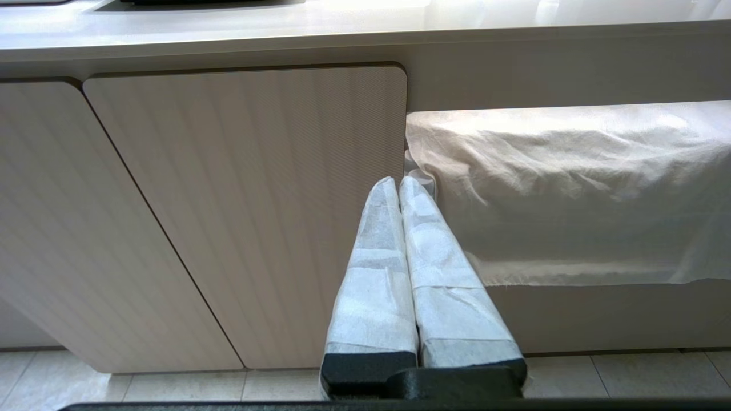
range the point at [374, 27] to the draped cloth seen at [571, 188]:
0.535 metres
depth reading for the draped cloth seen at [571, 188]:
0.748 metres
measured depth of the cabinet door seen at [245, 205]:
0.604 metres
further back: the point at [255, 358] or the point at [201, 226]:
the point at [255, 358]
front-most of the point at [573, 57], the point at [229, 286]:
the point at [573, 57]
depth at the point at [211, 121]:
0.495 metres
